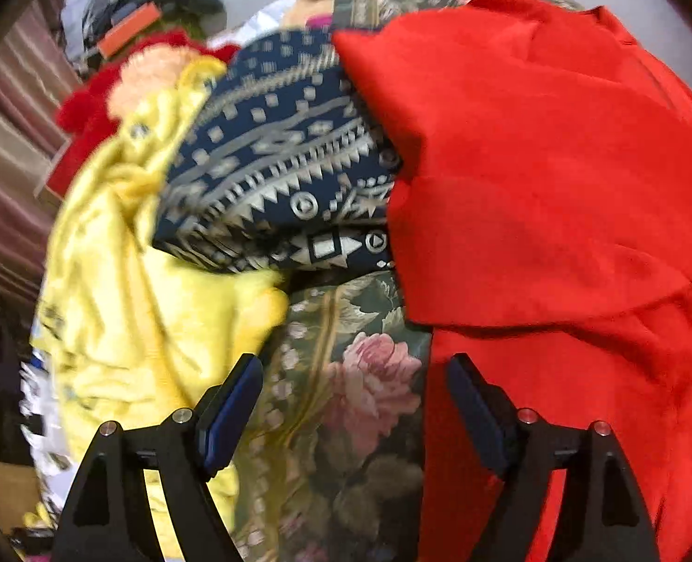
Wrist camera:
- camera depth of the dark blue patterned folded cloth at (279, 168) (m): 0.13
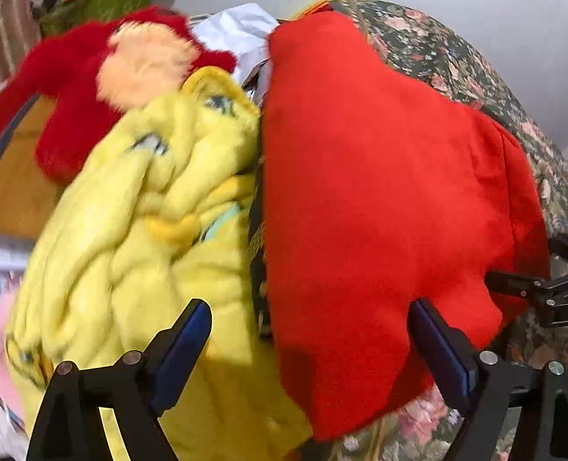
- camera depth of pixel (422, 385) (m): 0.09
